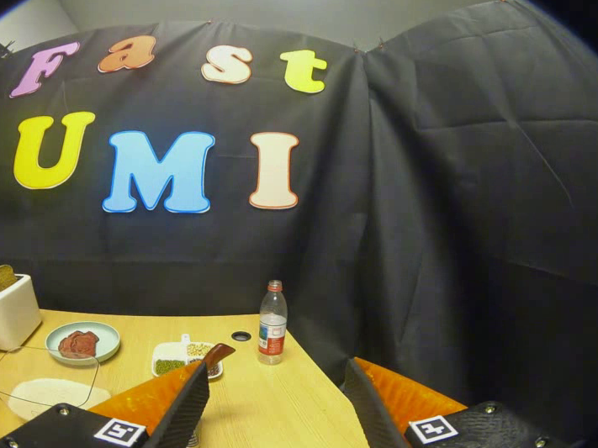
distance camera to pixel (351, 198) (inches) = 37
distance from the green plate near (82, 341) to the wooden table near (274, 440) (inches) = 20
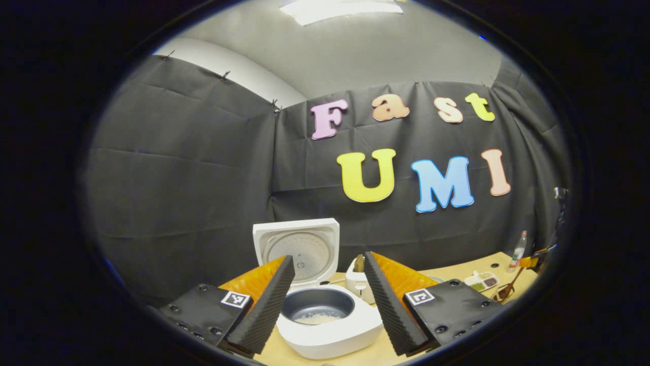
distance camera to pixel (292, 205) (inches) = 43
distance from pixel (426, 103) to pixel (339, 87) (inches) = 92
